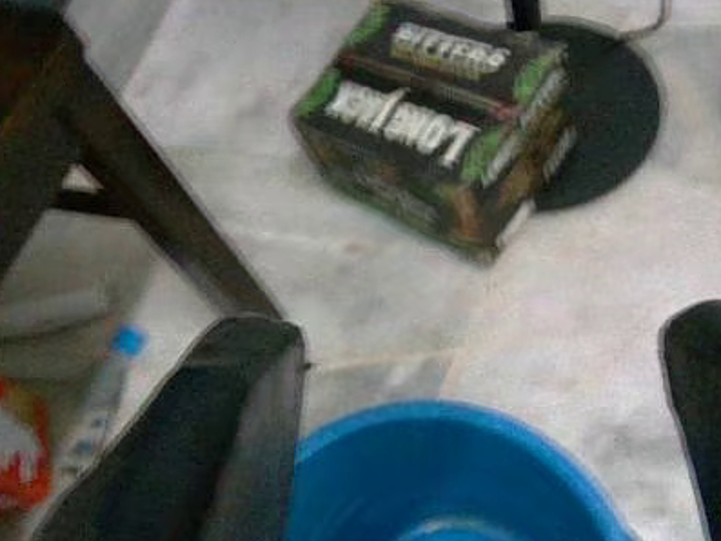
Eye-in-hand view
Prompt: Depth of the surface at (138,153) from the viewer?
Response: 54.6 centimetres

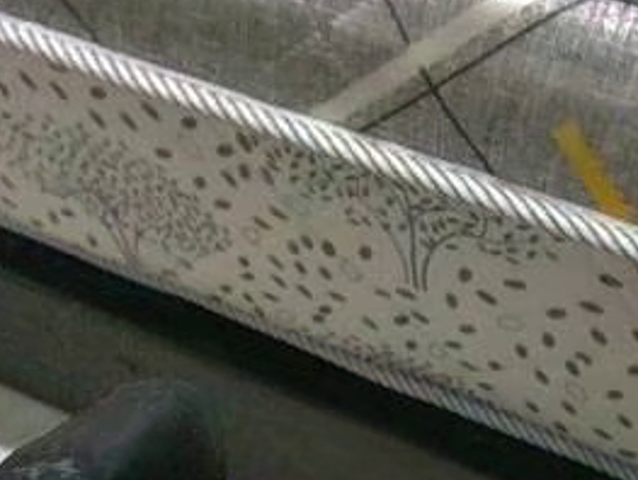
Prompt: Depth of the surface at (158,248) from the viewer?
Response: 43.8 centimetres

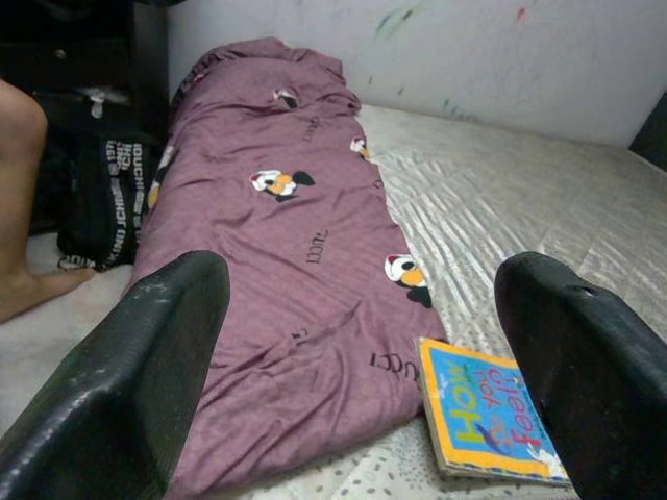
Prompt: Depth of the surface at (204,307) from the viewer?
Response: 8.7 centimetres

